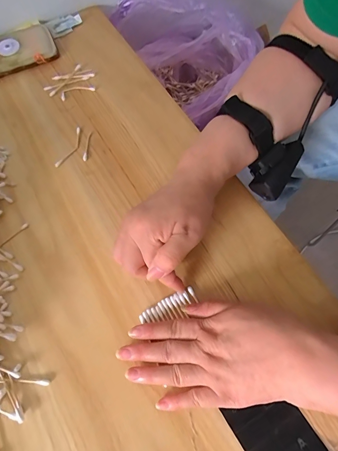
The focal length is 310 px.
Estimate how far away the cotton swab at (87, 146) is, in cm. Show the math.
Endpoints: (90, 132), (84, 162)
Actual size ≈ 4.2 cm
Size in pixels = √((90 - 84)² + (162 - 132)²) = 31 px
Depth = focal length × actual size / size in pixels = 310 × 4.2 / 31 = 42.0 cm
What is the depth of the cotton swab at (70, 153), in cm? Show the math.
Endpoints: (81, 128), (56, 168)
Actual size ≈ 6.4 cm
Size in pixels = √((81 - 56)² + (168 - 128)²) = 47 px
Depth = focal length × actual size / size in pixels = 310 × 6.4 / 47 = 42.2 cm
